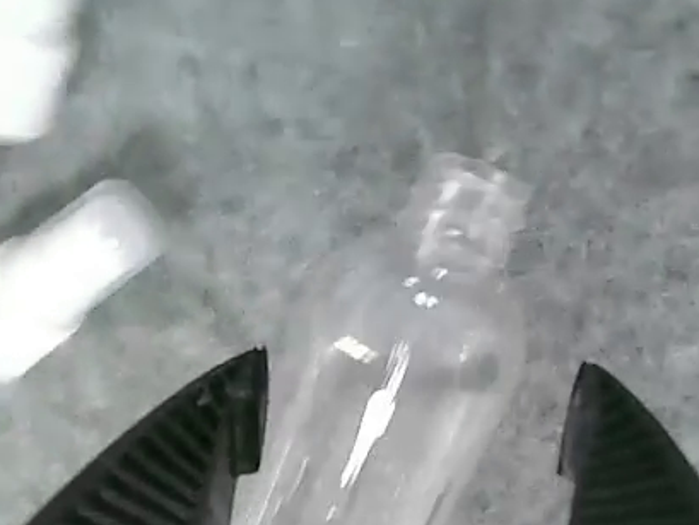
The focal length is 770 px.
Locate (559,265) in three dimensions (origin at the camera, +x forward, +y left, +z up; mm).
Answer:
(155, -42, -1)

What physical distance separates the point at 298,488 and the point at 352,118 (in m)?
0.087

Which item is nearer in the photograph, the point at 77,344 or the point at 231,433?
the point at 231,433

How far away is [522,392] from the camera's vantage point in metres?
0.167

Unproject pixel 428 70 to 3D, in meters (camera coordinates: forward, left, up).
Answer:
(0.141, -0.014, 0.035)

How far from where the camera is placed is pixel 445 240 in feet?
0.505

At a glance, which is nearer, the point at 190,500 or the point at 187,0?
the point at 190,500

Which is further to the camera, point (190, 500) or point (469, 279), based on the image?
point (469, 279)

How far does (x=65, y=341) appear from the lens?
166mm

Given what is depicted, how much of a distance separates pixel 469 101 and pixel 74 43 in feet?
0.241

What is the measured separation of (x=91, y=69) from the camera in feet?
0.472

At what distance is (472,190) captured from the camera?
5.89 inches

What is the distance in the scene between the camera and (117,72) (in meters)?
0.144

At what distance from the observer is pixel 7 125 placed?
0.131 m

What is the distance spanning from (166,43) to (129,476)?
7.9 cm

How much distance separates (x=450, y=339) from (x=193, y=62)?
0.076 m

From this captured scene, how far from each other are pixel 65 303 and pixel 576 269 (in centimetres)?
9.9

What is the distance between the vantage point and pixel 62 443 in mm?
176

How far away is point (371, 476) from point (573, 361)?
0.053 meters

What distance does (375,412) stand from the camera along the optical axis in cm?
17.0

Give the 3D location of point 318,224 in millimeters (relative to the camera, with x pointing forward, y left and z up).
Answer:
(153, 6, 8)
